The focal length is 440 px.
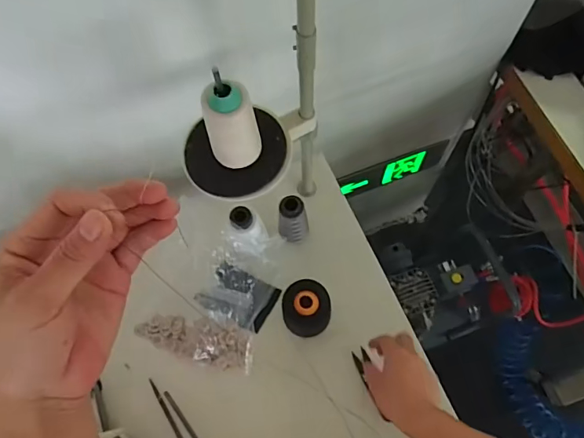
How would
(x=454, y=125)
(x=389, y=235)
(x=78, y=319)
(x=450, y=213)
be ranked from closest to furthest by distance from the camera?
(x=78, y=319) < (x=454, y=125) < (x=450, y=213) < (x=389, y=235)

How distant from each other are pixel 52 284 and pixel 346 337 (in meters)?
0.472

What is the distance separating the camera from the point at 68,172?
25.33 inches

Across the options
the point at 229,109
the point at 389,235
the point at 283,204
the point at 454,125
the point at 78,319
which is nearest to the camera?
the point at 78,319

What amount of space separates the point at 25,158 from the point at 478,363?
1.257 m

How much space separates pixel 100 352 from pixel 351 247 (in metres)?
0.458

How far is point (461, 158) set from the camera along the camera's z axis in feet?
3.374

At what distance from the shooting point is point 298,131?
0.518m

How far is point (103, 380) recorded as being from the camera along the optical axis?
0.622m

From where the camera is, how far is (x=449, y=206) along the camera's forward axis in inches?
43.12

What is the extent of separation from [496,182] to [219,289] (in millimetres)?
765

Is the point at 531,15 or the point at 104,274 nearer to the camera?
the point at 104,274

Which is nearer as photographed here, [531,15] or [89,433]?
[89,433]

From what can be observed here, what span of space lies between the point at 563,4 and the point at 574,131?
21.5cm

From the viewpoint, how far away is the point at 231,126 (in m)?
0.426

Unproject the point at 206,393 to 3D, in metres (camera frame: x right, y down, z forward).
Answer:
(-0.116, 0.238, 0.605)

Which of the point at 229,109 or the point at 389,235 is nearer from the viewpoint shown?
the point at 229,109

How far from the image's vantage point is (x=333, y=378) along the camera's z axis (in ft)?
2.005

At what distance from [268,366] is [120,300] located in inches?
14.75

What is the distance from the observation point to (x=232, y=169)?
49.2 cm

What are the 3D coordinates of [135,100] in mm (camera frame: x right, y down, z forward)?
(-232, -175, 657)

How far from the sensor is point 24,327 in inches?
8.41

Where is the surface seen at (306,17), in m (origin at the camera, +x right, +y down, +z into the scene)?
(0.013, -0.174, 0.383)
